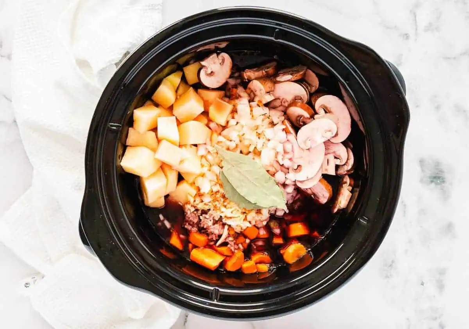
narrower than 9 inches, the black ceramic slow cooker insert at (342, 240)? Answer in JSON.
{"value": false}

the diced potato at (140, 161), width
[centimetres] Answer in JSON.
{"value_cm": 2.6}

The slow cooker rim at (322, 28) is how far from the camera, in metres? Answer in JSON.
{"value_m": 0.604}

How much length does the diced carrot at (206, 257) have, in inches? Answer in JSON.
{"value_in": 1.2}

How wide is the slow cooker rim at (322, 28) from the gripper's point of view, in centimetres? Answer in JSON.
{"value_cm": 26.4}

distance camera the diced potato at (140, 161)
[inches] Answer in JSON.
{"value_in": 24.9}

